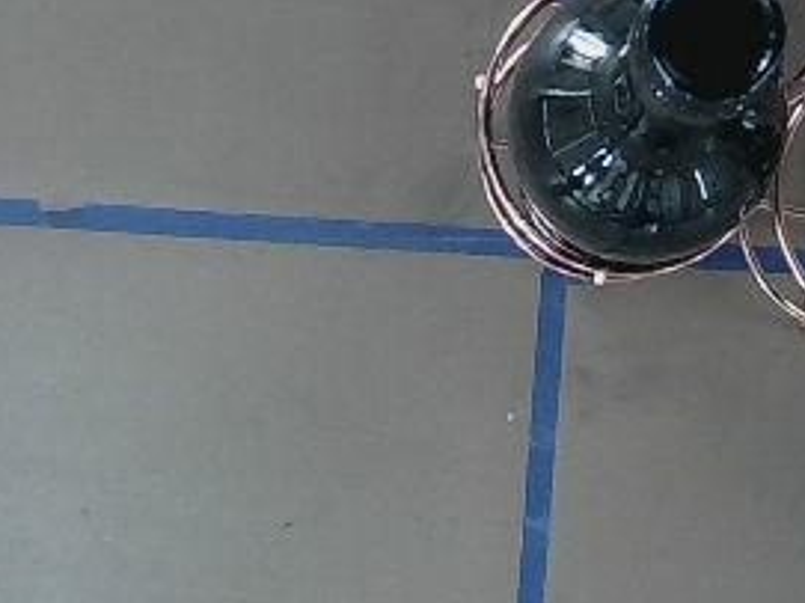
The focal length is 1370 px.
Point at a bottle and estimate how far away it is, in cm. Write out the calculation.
Location: (669, 182)
Endpoints: (509, 120), (785, 111)
Apparent size = √((785 − 509)² + (120 − 111)²) = 276 px
True size ≈ 7.0 cm
Distance = focal length × true size ÷ apparent size = 1370 × 7.0 ÷ 276 = 34.7 cm
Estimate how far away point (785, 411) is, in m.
0.515
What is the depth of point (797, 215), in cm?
50.7
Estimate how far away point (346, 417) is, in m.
0.512
